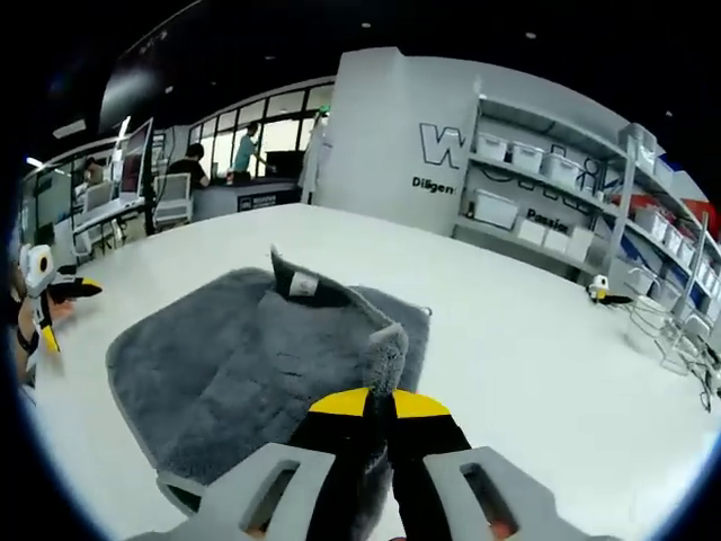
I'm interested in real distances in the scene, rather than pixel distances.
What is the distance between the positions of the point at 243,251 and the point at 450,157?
2.35m

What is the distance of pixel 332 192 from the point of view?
105.12 inches

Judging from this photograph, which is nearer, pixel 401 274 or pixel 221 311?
pixel 221 311

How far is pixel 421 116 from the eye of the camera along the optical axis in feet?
6.86

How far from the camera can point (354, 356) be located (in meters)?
0.26

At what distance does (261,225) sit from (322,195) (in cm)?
218.5

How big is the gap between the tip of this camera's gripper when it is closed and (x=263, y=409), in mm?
127

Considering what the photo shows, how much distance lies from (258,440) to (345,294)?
9.52 inches

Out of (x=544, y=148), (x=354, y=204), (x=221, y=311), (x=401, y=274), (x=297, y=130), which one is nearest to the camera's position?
(x=221, y=311)

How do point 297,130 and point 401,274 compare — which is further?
point 297,130

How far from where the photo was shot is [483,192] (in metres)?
1.81

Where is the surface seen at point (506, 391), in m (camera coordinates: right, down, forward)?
(0.162, 0.134, 0.233)

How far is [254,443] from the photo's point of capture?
137 millimetres

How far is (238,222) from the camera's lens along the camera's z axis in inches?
28.44

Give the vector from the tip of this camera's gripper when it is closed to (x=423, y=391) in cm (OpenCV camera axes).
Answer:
(4.2, 6.2, 10.3)

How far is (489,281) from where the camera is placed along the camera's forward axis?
551mm

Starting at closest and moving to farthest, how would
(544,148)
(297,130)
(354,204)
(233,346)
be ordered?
(233,346) → (544,148) → (354,204) → (297,130)

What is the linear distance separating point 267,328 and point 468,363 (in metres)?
0.26

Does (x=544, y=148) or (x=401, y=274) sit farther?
(x=544, y=148)

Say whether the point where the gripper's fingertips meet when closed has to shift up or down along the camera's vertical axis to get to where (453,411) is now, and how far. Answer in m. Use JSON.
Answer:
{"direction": "down", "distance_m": 0.078}

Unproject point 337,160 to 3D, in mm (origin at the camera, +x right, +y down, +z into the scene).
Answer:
(-406, -1396, 2508)

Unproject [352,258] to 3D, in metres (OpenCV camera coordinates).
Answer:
(-0.046, -0.050, 0.540)

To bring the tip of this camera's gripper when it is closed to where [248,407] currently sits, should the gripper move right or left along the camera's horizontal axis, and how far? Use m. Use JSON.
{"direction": "left", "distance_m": 0.120}

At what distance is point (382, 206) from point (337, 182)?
61.2cm

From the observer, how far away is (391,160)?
2.38m

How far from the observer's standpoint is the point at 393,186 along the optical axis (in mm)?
2491

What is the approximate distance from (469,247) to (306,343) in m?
0.75
